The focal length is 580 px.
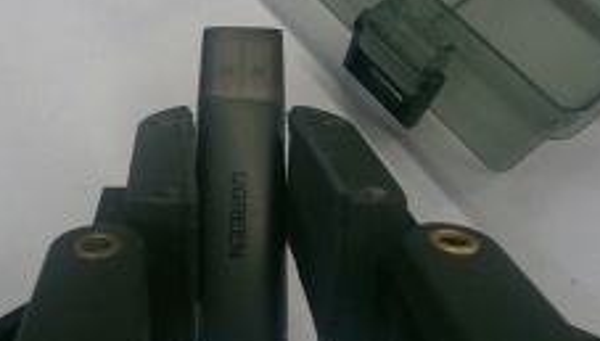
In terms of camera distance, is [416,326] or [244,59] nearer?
[416,326]

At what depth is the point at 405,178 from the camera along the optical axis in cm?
16.5

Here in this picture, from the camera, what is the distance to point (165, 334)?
8.2 centimetres

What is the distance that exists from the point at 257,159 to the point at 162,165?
21mm

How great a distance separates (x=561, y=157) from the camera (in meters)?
0.170

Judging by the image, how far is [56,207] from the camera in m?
0.155

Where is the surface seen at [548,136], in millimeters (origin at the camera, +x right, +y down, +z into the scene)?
(52, -7, 132)

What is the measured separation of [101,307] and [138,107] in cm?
11.6

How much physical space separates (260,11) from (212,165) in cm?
9.4

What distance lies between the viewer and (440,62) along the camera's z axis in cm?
14.1

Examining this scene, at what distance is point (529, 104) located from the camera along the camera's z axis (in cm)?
13.0

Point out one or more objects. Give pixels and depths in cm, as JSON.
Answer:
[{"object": "dark grey USB adapter", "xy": [241, 210], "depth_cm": 9.9}]

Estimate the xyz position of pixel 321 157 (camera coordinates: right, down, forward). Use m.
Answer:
(0.003, -0.002, 0.089)

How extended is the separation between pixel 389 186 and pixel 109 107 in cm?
11.2

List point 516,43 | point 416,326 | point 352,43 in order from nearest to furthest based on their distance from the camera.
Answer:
point 416,326 < point 352,43 < point 516,43

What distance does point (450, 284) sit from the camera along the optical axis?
0.230 ft

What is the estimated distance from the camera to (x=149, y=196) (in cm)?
7.6

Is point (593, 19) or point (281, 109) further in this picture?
point (593, 19)
